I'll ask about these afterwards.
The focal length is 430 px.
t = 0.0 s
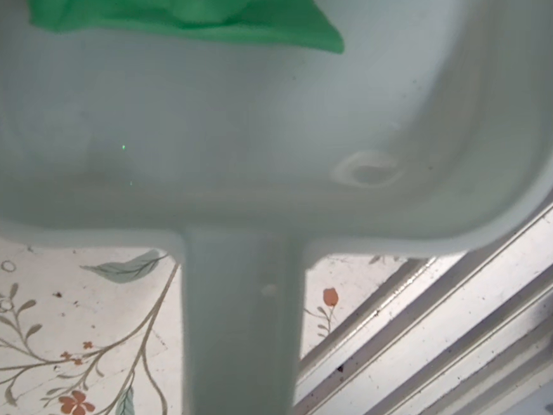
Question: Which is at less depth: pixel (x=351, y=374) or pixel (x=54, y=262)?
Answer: pixel (x=54, y=262)

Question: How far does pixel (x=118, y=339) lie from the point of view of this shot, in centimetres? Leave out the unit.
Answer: 16.7

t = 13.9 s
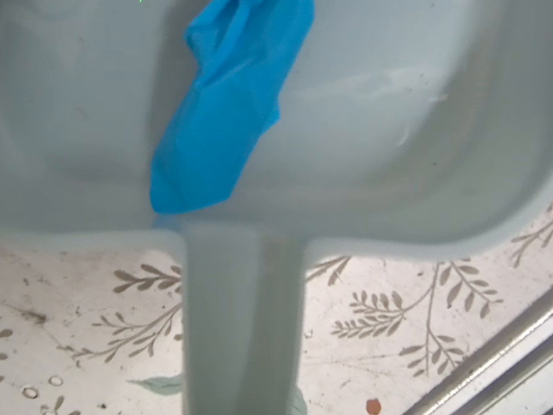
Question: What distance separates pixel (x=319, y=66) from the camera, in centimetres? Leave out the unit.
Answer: 10.1

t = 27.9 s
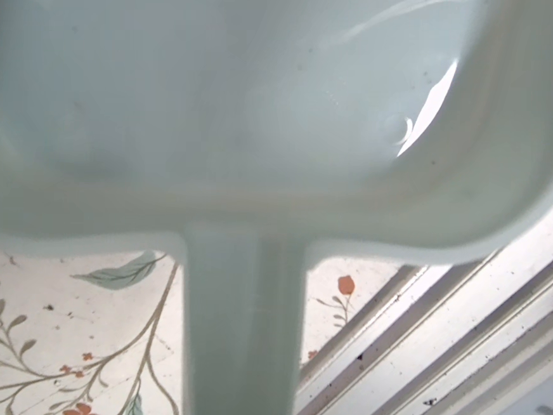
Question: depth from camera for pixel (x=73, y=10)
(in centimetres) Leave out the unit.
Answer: 8.8

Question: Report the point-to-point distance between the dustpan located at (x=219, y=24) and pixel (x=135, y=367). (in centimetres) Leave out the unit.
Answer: 12.5

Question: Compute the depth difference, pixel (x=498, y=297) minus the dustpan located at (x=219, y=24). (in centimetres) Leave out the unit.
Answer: 7.4

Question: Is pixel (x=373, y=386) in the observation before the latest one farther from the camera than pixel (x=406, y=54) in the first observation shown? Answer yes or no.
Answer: Yes

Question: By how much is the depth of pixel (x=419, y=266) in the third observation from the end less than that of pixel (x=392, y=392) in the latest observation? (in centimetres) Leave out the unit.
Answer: 2.5

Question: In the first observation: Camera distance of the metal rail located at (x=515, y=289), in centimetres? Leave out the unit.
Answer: 17.5

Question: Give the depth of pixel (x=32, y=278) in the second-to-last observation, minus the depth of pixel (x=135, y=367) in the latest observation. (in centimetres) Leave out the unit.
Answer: -3.1

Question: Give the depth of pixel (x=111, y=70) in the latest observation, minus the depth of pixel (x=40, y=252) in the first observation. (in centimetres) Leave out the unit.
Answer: -5.2

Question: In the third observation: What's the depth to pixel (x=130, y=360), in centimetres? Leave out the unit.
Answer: 15.9

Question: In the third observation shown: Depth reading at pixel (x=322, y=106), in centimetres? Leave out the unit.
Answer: 10.3

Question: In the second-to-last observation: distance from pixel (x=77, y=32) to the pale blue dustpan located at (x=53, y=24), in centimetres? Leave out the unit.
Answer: 0.5

